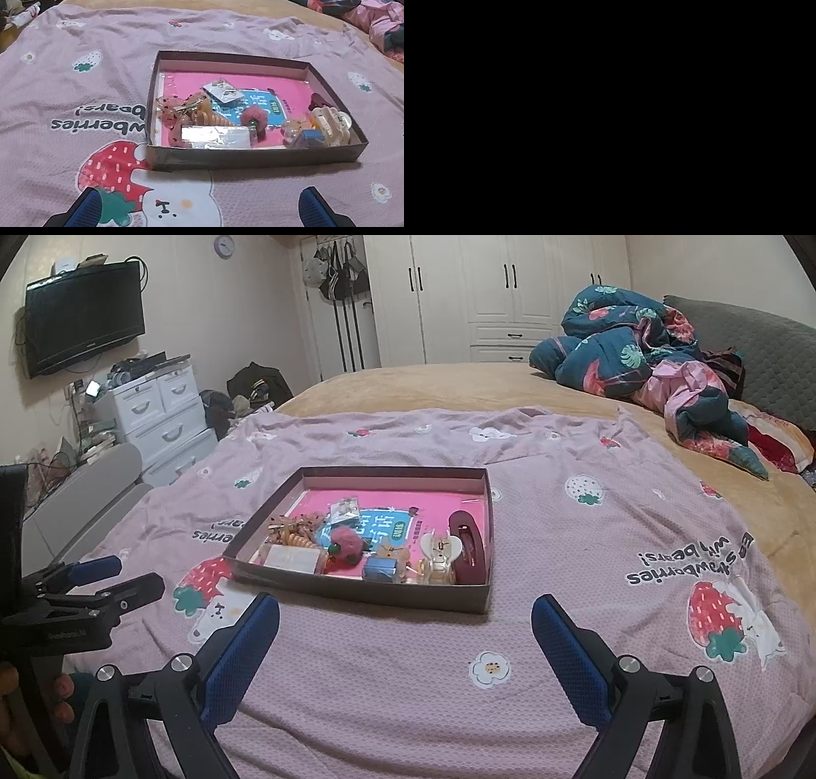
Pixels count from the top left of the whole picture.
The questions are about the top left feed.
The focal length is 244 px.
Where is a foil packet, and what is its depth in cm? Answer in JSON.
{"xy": [215, 137], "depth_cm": 28.6}
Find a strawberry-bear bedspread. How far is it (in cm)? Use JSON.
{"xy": [41, 117], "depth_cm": 30.5}
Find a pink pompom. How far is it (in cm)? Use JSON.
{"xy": [254, 115], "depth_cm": 31.0}
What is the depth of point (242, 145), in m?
0.283
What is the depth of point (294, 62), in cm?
44.6
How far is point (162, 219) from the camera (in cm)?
22.1
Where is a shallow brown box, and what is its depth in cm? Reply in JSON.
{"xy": [258, 159], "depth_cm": 27.0}
